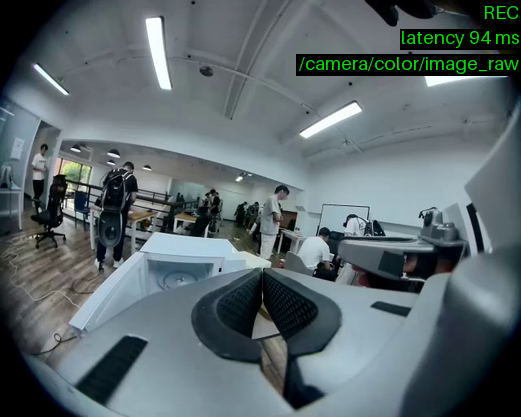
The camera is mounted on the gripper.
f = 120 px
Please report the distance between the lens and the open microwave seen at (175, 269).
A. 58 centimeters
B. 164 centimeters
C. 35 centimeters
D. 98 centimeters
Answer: A
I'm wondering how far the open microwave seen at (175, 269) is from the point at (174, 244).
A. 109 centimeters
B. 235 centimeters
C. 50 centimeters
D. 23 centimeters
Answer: D
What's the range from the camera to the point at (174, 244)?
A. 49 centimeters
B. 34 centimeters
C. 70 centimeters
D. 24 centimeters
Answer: A
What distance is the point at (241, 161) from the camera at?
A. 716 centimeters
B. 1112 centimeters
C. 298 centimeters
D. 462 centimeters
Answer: C
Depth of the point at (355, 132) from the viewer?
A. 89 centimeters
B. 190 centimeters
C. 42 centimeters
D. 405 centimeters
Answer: B
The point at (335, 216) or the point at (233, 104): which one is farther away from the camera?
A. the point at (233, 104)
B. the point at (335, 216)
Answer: B
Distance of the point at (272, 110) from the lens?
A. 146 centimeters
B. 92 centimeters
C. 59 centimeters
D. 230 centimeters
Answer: D
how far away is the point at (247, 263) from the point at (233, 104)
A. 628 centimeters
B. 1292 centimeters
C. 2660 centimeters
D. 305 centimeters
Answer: D
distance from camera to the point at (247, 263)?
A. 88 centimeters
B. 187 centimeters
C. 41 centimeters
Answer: A
